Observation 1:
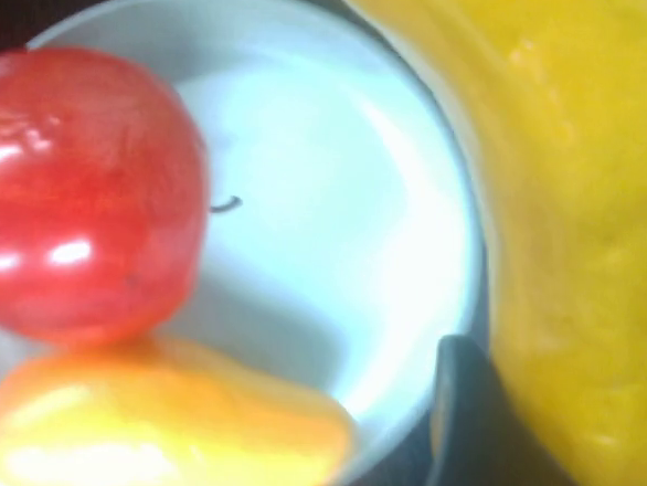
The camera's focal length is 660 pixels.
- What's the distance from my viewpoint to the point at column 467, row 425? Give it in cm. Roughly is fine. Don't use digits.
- Eight centimetres.
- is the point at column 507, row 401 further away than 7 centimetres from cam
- Yes.
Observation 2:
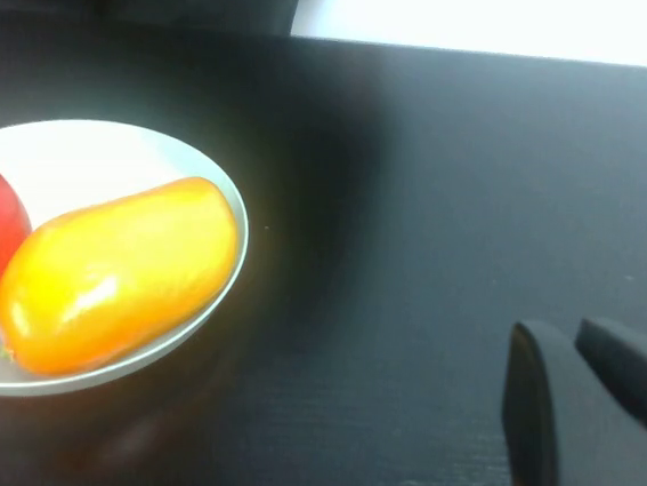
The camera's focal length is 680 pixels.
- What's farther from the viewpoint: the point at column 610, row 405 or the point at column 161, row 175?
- The point at column 161, row 175.
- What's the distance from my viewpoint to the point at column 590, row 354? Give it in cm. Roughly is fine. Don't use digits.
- Ten centimetres.
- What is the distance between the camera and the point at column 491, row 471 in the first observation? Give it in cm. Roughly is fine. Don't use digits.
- Seven centimetres.
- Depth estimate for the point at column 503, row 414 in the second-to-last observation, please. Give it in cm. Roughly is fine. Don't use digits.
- Nine centimetres.
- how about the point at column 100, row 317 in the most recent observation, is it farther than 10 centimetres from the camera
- Yes.
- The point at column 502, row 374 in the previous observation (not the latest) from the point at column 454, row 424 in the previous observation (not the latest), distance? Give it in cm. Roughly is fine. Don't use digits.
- Two centimetres.
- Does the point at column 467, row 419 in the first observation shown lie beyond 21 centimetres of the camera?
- No.
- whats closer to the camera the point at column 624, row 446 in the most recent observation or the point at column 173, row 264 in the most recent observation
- The point at column 624, row 446 in the most recent observation.
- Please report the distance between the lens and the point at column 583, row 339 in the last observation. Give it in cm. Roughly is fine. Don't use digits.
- Eleven centimetres.
